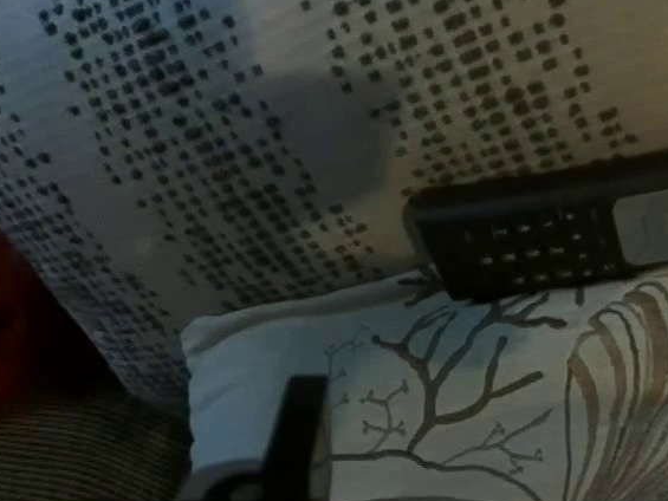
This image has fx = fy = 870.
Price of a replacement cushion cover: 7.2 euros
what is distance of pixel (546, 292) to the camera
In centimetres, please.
36.4 cm
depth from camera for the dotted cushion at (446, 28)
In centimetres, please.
32.4 cm
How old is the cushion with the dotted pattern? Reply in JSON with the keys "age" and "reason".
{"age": null, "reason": "The age of the cushion cannot be told from a photo."}
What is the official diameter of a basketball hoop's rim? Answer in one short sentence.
A standard basketball rim is 18 inches, or about 46 centimetres, in diameter.
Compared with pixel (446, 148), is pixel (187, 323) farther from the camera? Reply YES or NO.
YES
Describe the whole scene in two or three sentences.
Two patterned cushions fill most of a dimly lit view, one covered in dark dots and the other printed with branching and curved shapes. A black handheld device with small buttons rests against them at the right. Part of a dark gripper shows at the bottom, and a striped surface is visible in the lower left corner.
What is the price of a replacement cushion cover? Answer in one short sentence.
A replacement cushion cover costs 7.2 euros.
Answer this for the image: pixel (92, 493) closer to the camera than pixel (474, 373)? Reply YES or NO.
NO
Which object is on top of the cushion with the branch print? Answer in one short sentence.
The black remote is on the cushion with the branch print.
